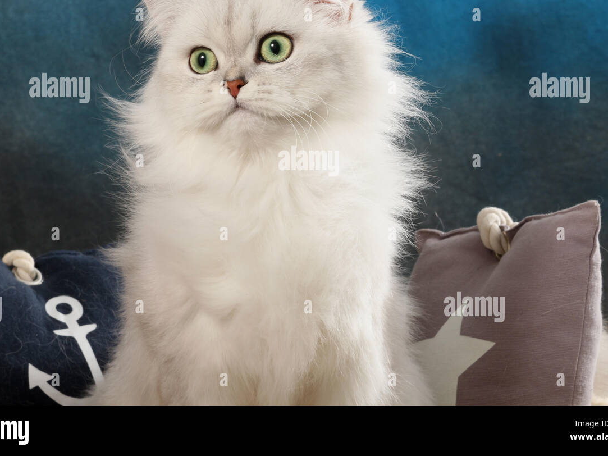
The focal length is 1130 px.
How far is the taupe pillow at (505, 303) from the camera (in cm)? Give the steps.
Edge pixels: (526, 217), (525, 406)
Physical size ≈ 14.0 cm
Size in the image = √((526 − 525)² + (406 − 217)²) = 189 px
Depth = focal length × physical size / size in the image = 1130 × 14.0 / 189 = 83.7 cm
